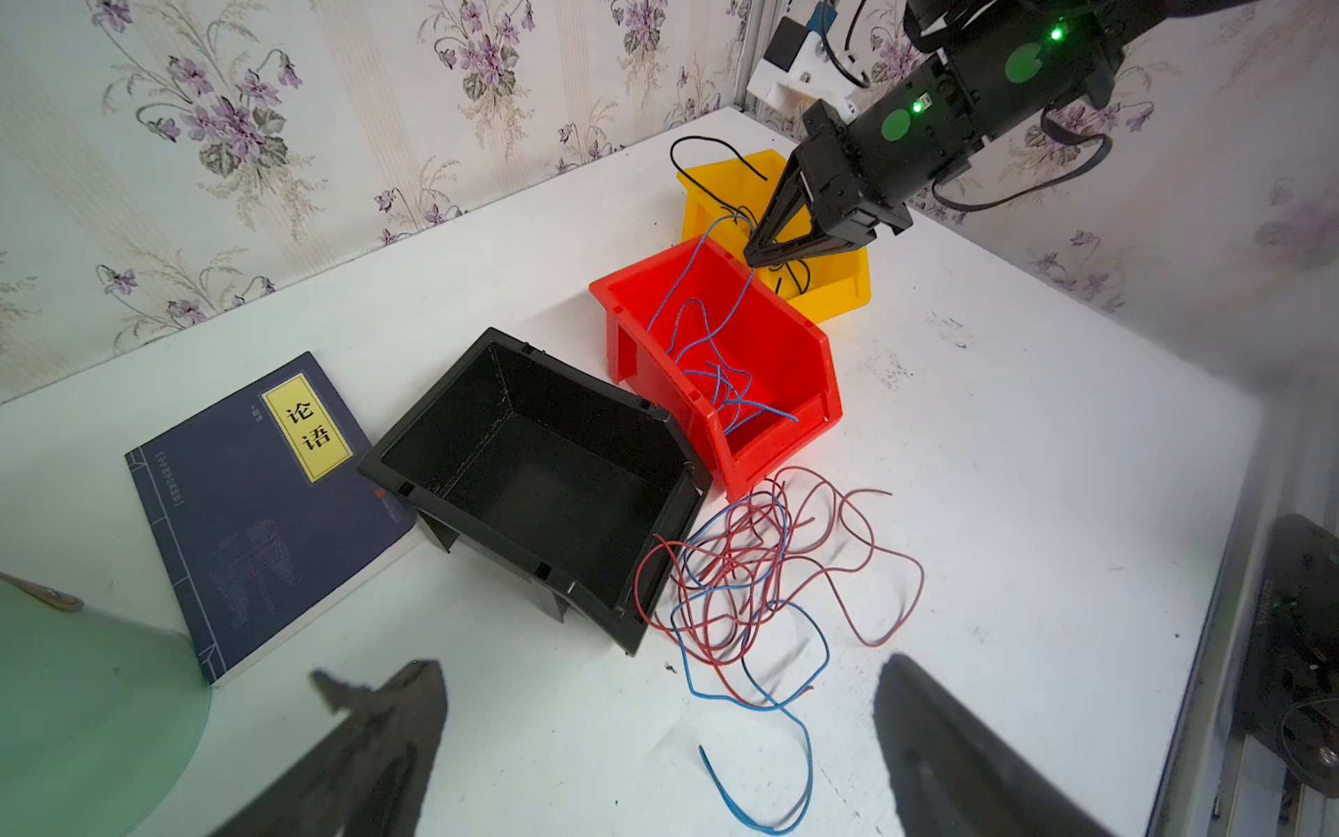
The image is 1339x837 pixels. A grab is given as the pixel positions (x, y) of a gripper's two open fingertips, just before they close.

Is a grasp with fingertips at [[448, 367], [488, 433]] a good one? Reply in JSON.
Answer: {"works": true}

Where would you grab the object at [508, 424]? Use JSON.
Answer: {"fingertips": [[463, 585], [513, 524]]}

